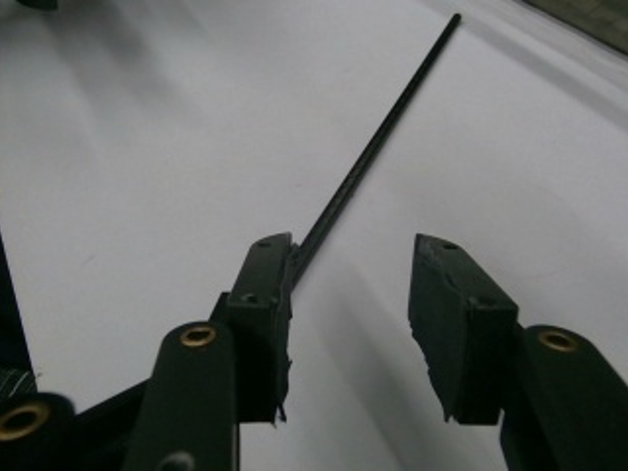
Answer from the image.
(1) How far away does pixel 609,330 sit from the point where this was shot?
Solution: 5.0in
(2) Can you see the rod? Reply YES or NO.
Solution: YES
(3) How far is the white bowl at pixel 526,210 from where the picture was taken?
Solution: I can't tell, because I don't see any white bowl.
